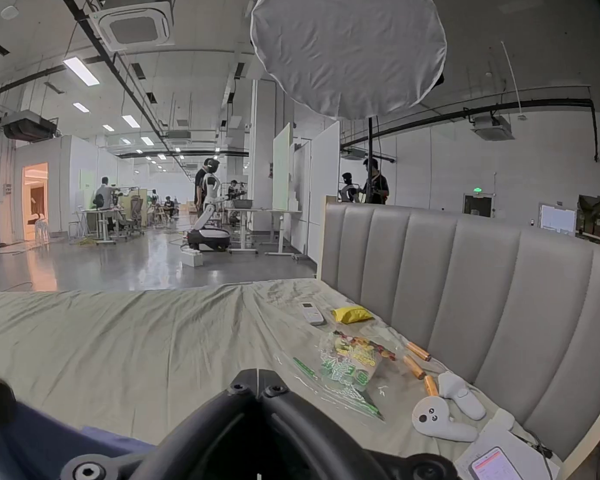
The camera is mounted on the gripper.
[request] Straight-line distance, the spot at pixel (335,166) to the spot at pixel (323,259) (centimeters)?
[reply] Looks like 181.4 centimeters.
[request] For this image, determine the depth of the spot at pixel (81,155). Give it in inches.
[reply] It's roughly 193.2 inches from the lens.
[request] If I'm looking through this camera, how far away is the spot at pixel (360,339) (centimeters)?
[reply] Its depth is about 48.4 centimeters.
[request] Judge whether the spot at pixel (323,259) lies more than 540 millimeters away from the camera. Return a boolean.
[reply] true
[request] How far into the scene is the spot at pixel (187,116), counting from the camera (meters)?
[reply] The depth is 6.934 meters.
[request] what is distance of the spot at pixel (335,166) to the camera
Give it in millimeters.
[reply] The depth is 2629 millimeters.
